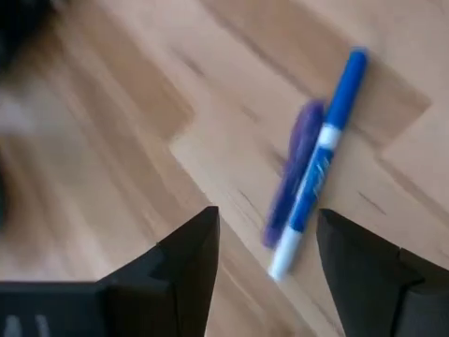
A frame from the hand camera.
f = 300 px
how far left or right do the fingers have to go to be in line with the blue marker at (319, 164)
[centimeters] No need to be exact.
Roughly 3 centimeters to the right for the blue marker at (319, 164).
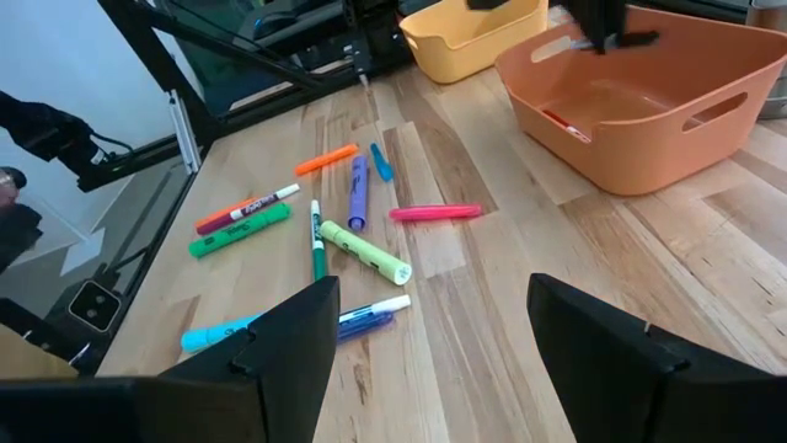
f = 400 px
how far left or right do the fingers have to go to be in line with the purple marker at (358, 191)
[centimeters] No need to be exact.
Roughly 6 centimeters to the left for the purple marker at (358, 191).
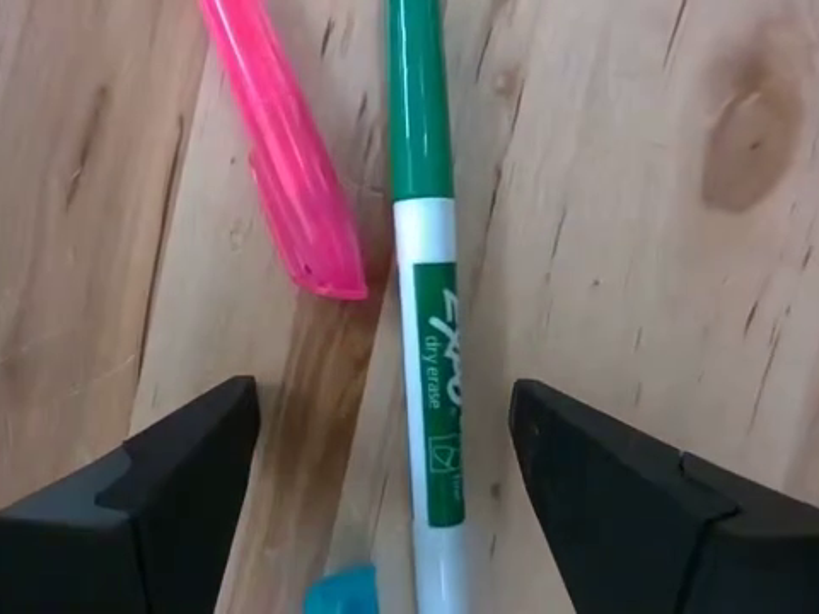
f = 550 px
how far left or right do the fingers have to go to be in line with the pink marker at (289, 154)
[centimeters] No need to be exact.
Roughly 2 centimeters to the left for the pink marker at (289, 154).
